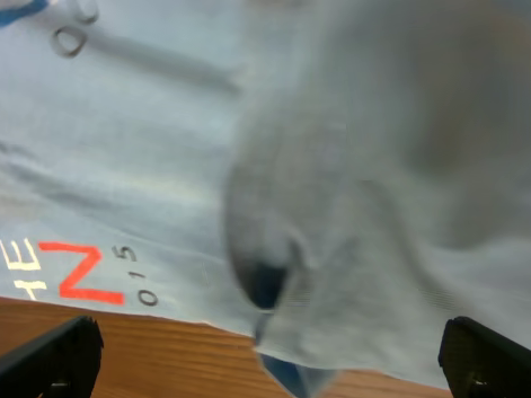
Looking at this photo, what's the depth of the grey garment seen at 433,196?
(1) 6 inches
(2) 4 inches
(3) 9 inches
Answer: 1
According to the camera on the gripper, do we move up or down to point at the grey garment seen at 433,196?
(1) down
(2) up
Answer: 2
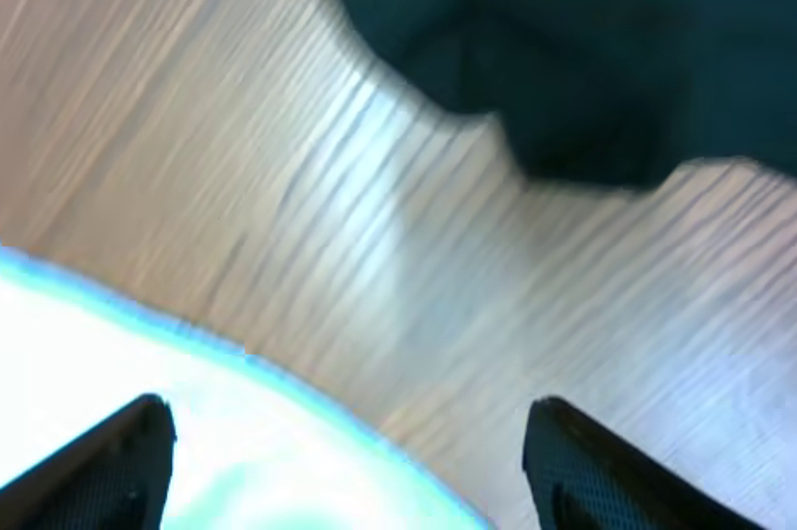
Looking at this photo, what's the depth of the dark garment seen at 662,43?
(1) 14 inches
(2) 23 inches
(3) 9 inches
Answer: 3
According to the camera on the gripper, do we move up or down to point at the dark garment?
(1) down
(2) up
Answer: 2
